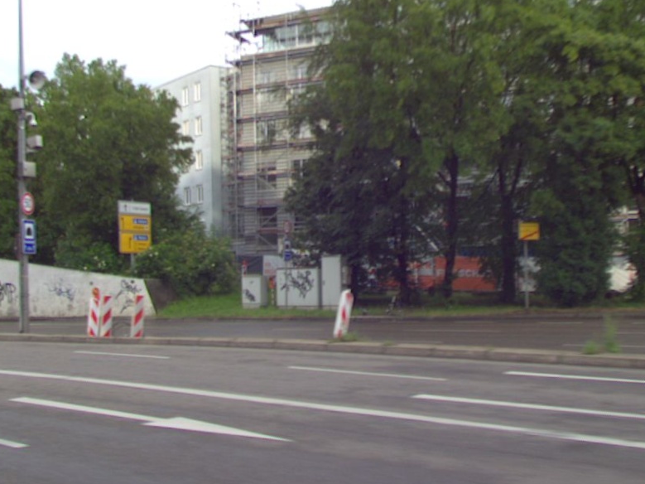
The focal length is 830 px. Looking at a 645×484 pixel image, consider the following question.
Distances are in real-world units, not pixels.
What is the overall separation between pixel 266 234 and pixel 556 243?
33.4 m

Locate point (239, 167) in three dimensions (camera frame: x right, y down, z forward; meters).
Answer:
(-6.26, -5.38, 62.58)

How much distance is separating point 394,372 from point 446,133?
60.9 ft

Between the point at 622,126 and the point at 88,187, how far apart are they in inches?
981

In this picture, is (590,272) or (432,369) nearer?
(432,369)

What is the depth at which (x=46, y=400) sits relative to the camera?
984 cm

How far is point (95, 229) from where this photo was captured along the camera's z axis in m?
43.5

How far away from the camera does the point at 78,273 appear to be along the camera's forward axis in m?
39.7

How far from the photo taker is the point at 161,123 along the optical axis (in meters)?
42.2

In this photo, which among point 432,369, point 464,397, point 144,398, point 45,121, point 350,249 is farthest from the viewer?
point 45,121

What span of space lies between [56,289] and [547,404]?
3537cm

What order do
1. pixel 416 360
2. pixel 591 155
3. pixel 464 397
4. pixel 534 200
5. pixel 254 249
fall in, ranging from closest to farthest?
pixel 464 397 → pixel 416 360 → pixel 591 155 → pixel 534 200 → pixel 254 249

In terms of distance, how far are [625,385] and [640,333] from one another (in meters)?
10.6

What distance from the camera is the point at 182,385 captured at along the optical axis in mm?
10716

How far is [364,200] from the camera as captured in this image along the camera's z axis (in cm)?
3522

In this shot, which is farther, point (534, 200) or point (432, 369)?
point (534, 200)

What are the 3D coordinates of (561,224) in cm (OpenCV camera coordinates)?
(862, -61, 3003)

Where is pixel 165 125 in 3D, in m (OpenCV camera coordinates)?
(-8.01, -5.72, 42.18)

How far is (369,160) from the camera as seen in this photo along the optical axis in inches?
1404

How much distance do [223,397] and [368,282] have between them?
28.4m

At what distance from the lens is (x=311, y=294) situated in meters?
35.7

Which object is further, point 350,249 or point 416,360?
point 350,249

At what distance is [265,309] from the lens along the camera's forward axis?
34.3m
